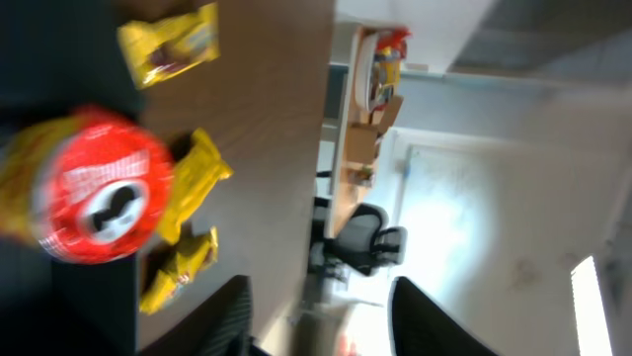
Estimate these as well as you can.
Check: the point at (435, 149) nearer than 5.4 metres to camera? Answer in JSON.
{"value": true}
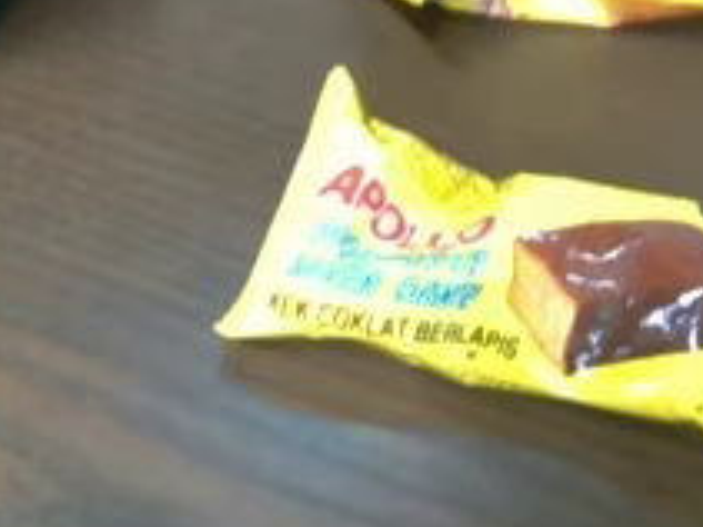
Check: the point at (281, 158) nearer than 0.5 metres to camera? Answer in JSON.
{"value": true}
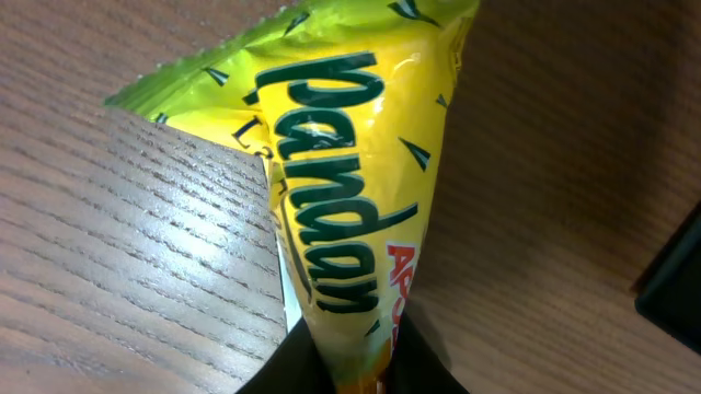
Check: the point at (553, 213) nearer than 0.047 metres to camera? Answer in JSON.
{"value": false}
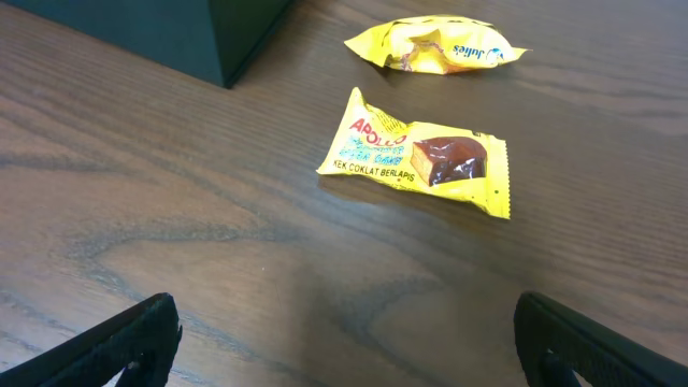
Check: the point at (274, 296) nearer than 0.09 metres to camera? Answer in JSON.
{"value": false}
